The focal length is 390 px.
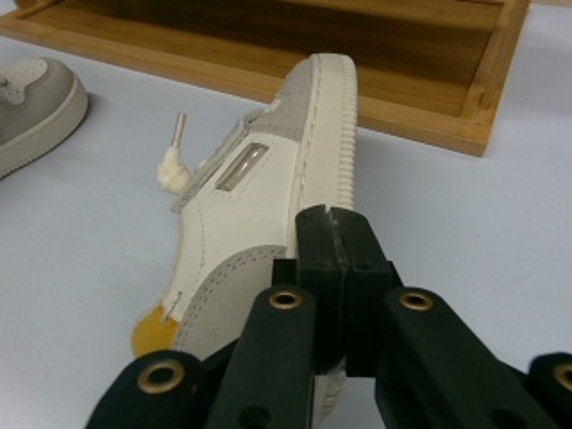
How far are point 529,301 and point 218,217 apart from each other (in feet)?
0.466

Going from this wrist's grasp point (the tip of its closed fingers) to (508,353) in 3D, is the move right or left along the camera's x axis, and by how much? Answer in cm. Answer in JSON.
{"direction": "right", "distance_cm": 7.8}

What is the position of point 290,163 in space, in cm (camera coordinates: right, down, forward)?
(0.1, -1.6, 12.0)

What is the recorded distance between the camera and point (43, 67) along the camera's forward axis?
25.7 centimetres

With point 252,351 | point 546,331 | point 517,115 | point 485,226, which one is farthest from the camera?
point 517,115

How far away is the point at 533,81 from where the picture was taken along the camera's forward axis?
269mm

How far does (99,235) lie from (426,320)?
188 mm

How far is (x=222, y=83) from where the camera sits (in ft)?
0.930

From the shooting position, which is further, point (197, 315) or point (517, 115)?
point (517, 115)

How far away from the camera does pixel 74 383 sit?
0.157m

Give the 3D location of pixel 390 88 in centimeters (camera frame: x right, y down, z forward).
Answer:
(7.3, -8.8, 26.9)

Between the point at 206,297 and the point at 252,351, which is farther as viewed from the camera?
the point at 206,297

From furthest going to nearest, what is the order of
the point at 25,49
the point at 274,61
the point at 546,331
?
1. the point at 25,49
2. the point at 274,61
3. the point at 546,331

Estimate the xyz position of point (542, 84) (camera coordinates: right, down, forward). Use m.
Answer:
(0.179, -0.091, 0.266)

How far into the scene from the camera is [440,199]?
0.674 feet

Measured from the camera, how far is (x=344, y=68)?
0.159 metres

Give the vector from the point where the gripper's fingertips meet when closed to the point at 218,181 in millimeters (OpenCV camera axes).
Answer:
(-32, -17, 10)

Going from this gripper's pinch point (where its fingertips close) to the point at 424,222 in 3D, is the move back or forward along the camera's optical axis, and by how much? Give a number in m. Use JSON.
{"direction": "forward", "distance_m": 0.084}

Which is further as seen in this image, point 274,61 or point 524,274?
point 274,61

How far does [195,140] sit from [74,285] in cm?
11.4

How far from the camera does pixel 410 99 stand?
0.849ft

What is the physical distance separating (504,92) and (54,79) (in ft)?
0.993

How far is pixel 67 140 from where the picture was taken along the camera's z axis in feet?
0.867

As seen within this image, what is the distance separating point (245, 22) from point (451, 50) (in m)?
0.181

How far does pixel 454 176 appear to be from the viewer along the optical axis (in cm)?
21.6

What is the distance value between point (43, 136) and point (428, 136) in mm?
240

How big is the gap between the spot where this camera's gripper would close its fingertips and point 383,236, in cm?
8.9
